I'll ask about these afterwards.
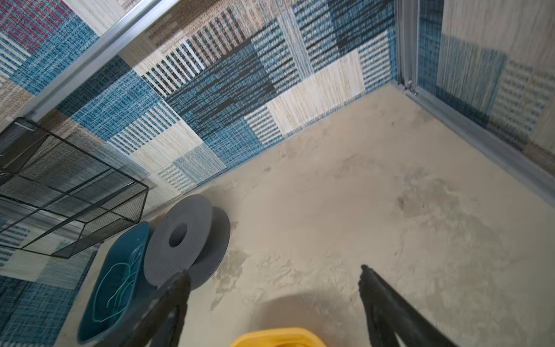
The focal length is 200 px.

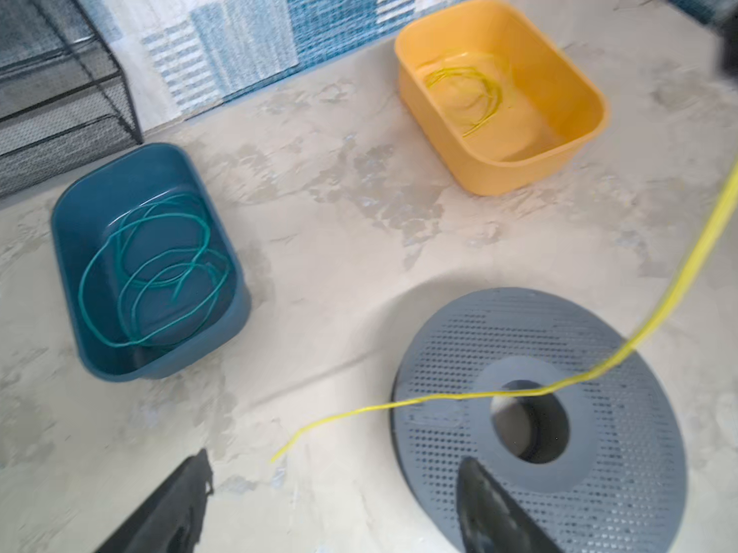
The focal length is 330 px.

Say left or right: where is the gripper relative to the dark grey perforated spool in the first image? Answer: right
